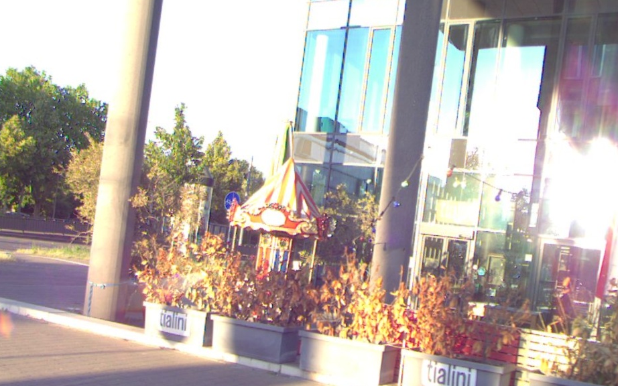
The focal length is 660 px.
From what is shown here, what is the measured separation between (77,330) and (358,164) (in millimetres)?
9511

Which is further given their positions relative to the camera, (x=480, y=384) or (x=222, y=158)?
(x=222, y=158)

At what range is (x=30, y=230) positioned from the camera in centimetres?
3910

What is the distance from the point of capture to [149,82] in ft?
33.8

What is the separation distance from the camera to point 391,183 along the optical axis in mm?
10454

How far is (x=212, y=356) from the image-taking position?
7841mm

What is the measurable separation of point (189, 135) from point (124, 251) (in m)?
20.6

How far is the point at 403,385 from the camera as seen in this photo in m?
7.67

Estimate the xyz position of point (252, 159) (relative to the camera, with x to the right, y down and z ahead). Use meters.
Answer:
(-4.98, -2.80, 58.59)

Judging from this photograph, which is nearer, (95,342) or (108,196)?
(95,342)

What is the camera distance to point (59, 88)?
77039mm

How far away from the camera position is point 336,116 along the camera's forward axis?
17467 millimetres

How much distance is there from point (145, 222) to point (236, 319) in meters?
3.39

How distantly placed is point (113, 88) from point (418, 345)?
19.6ft

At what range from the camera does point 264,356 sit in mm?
7421

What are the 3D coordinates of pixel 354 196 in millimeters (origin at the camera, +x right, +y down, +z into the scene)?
(848, 63, 12177)

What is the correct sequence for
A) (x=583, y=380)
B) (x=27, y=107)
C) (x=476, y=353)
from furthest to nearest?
(x=27, y=107), (x=476, y=353), (x=583, y=380)

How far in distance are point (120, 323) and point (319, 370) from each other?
13.9 feet

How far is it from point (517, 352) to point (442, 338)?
2.68 feet

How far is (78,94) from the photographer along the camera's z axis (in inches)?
3001

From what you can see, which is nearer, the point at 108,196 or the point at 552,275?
the point at 108,196

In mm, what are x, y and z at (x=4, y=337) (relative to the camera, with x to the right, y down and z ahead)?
(-3582, 1636, 7659)

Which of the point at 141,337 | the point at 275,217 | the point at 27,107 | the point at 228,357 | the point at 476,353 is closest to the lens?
the point at 476,353
